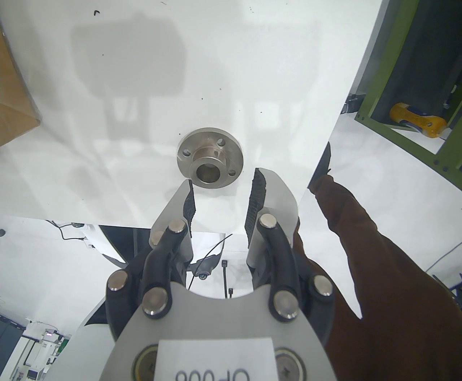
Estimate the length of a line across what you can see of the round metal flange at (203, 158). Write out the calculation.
Actual size ≈ 5.5 cm
Opposite edges: (176, 158), (243, 158)
Apparent size = 243 - 176 = 67 px
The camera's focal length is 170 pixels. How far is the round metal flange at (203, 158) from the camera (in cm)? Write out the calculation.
Depth = focal length · actual size / apparent size = 170 · 5.5 / 67 = 14.0 cm
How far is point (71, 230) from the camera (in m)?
1.204
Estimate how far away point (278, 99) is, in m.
0.122
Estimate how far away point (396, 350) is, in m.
0.266
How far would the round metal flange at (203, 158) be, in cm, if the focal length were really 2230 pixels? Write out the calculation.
Depth = focal length · actual size / apparent size = 2230 · 5.5 / 67 = 183.1 cm
